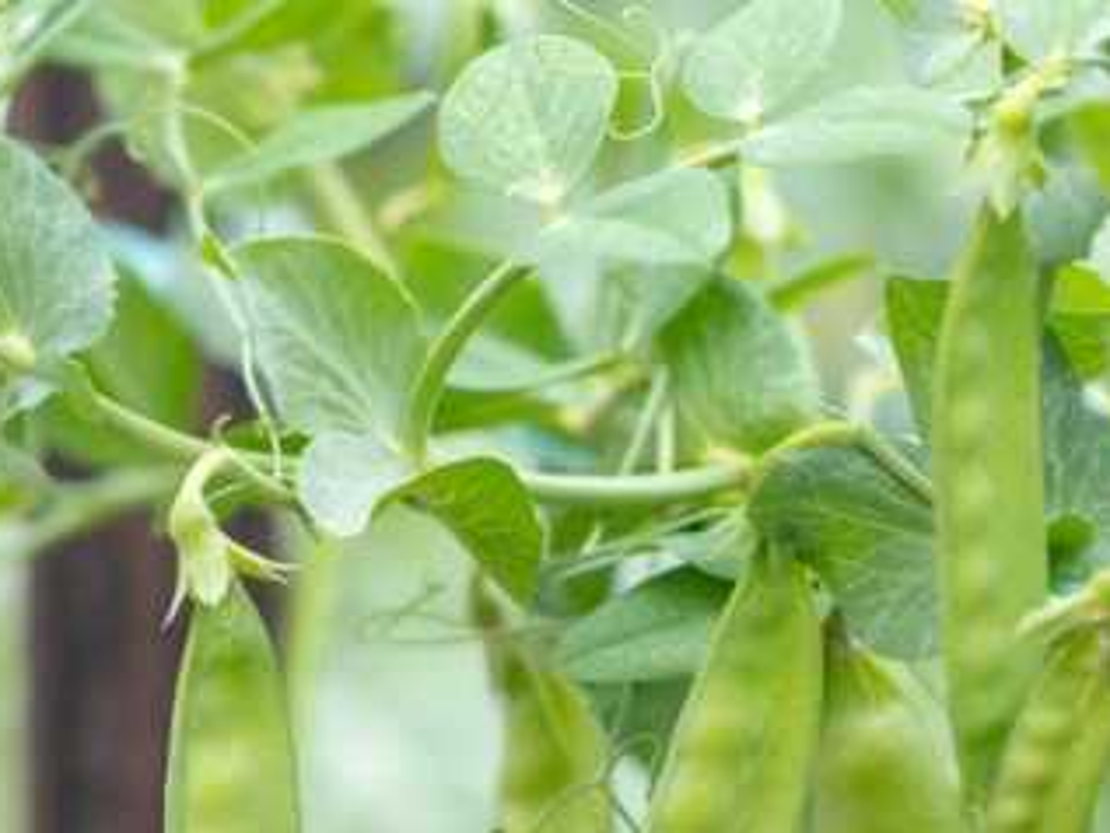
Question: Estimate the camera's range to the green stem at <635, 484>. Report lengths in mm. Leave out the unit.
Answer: 600

